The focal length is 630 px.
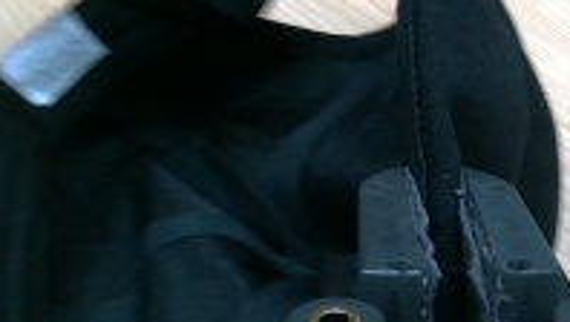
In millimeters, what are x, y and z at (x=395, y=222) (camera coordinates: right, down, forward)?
(16, 9, 88)

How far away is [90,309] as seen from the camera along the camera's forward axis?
8.09 inches

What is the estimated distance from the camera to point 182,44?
0.774 feet

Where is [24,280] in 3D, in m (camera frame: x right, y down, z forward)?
(-0.080, 0.037, 0.206)

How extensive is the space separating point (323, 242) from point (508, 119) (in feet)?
0.30

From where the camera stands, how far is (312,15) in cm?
33.8

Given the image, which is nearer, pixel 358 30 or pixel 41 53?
pixel 41 53

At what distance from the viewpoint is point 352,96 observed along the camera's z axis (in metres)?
0.23

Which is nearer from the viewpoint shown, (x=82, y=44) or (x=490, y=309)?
(x=490, y=309)

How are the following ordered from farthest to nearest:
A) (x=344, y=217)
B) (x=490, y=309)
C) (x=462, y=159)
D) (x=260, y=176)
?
(x=260, y=176) → (x=344, y=217) → (x=462, y=159) → (x=490, y=309)

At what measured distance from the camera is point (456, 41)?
127 millimetres

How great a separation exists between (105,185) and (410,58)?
149 mm

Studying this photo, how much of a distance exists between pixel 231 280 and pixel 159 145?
7.2 centimetres

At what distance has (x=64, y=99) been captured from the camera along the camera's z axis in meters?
0.23

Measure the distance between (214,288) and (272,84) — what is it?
0.08 meters

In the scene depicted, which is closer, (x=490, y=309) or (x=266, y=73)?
(x=490, y=309)

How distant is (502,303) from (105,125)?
19.9cm

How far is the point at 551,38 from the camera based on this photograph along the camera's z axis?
306mm

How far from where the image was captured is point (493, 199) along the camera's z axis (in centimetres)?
9.1

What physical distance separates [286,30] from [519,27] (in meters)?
0.15

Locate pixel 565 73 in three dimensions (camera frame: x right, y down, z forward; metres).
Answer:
(0.135, -0.042, 0.286)

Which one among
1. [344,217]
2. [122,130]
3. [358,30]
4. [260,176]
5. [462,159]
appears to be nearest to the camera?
[462,159]

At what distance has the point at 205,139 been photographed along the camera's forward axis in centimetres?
24.0
